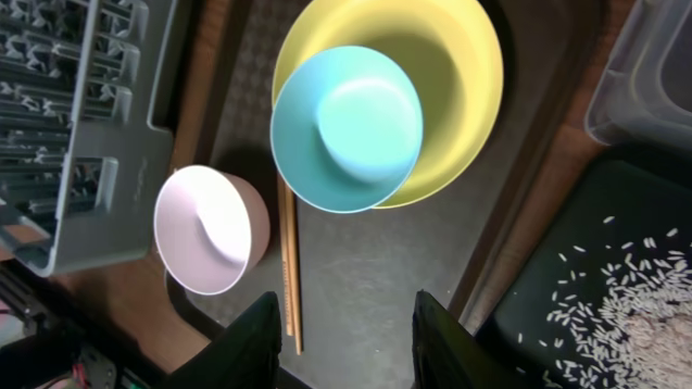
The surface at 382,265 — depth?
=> Approximately 30.4 cm.
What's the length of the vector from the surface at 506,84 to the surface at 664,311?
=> Close to 18.1 cm.
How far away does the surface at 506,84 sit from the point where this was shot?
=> Close to 25.4 cm.
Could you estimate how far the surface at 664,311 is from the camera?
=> Somewhere near 22.8 cm.
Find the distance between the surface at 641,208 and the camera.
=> It's 22.9 cm away.
